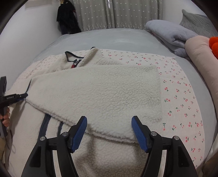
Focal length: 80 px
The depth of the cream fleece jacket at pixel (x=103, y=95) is 17 centimetres.
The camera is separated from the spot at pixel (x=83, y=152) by 12 centimetres.
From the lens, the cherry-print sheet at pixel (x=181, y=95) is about 19 centimetres away.
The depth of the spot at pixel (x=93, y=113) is 15 centimetres.
